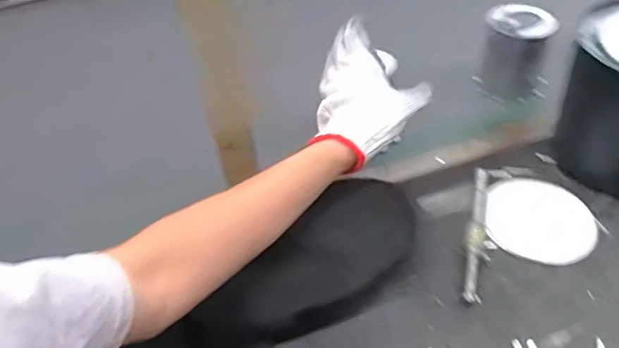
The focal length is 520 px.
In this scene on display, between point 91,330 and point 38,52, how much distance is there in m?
1.175

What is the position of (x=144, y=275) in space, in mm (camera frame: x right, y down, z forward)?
(-131, 80, 415)

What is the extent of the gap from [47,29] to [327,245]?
1.053 metres

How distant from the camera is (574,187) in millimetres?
658

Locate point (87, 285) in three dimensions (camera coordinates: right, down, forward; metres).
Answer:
(-0.147, 0.074, 0.347)

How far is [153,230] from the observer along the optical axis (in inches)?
17.11

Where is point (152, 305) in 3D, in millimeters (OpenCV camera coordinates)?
(-122, 102, 408)

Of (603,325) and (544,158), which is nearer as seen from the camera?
(603,325)

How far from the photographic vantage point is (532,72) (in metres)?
0.781

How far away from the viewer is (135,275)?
0.412 metres

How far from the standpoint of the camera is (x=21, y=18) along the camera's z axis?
4.058ft

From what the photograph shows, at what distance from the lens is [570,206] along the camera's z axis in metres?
0.625

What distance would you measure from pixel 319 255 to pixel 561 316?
0.254 meters

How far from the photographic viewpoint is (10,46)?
1264 mm

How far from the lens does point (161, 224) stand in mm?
439

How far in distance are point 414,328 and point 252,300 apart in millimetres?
171

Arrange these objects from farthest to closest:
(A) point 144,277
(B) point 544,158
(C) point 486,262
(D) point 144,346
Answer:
(D) point 144,346, (B) point 544,158, (C) point 486,262, (A) point 144,277

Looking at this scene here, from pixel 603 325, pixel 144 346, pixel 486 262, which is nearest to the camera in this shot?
pixel 603 325

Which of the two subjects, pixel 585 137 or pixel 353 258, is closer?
pixel 353 258

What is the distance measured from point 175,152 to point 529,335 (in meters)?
1.088

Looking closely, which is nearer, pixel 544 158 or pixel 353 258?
pixel 353 258

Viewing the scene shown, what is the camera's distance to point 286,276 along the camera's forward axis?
530 mm

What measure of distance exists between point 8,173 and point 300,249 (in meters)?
1.106
